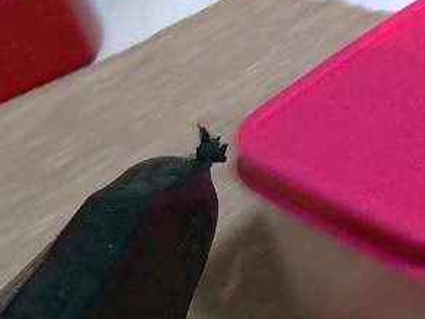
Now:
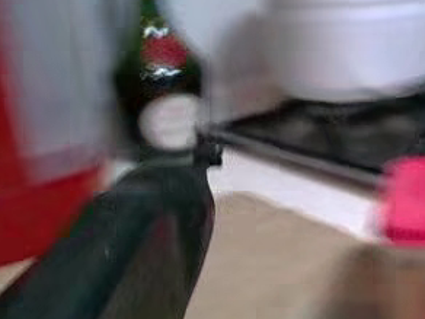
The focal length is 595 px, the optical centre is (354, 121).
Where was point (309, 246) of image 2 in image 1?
hidden
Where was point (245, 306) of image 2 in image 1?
hidden
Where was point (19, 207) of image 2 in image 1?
out of view
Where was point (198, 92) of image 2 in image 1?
out of view
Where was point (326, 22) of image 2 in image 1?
out of view
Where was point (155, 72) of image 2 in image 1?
out of view
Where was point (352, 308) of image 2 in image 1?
out of view
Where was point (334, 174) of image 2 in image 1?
out of view
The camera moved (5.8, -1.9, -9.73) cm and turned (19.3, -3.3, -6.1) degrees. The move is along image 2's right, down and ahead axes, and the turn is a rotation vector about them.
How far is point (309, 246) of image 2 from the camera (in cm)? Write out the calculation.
In image 1: hidden, so can't triangulate
Estimated depth ~ 39.1 cm
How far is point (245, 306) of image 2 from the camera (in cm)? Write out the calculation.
In image 1: hidden, so can't triangulate
Estimated depth ~ 32.7 cm
